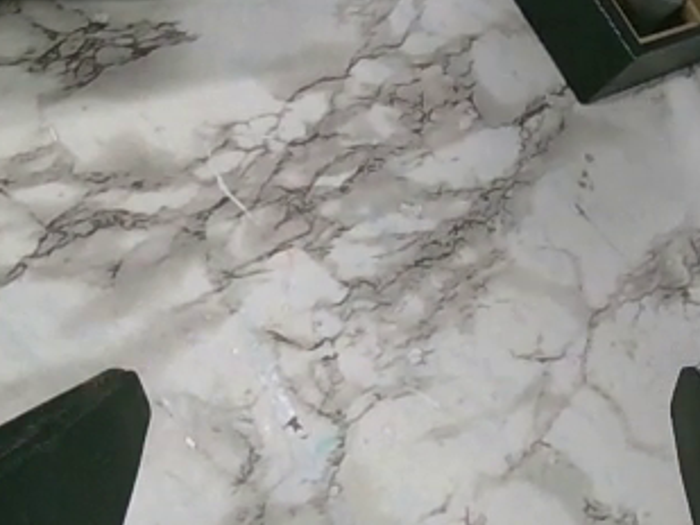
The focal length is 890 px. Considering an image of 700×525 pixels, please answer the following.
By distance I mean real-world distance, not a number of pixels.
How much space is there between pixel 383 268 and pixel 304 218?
0.128ft

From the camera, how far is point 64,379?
0.30 meters

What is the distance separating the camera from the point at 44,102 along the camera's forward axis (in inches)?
13.47

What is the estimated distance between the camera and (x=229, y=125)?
373mm

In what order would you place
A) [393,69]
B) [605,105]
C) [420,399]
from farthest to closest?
[605,105] > [393,69] > [420,399]

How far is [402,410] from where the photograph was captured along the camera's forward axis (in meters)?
0.35

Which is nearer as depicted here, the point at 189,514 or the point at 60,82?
the point at 189,514

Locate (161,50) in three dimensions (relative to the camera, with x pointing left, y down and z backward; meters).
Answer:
(0.076, -0.086, -0.374)

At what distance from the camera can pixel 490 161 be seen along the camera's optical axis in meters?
0.43

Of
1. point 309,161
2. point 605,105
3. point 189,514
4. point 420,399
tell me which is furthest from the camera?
point 605,105

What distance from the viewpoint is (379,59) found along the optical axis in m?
0.42

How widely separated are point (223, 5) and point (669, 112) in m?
0.27

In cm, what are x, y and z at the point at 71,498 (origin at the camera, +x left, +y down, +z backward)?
(3.7, 3.2, -12.4)

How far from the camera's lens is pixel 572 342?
0.40 m

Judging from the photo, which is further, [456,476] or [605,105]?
[605,105]

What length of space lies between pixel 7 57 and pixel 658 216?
318 millimetres

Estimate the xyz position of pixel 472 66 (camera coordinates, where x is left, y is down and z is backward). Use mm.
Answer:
(-63, -99, -448)

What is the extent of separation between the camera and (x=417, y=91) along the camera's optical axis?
42.6 cm

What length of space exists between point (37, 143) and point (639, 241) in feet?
0.94

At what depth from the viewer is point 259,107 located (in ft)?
1.26

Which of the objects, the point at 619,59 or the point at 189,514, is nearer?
the point at 189,514

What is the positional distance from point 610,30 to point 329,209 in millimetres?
182

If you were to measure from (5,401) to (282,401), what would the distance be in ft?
0.30
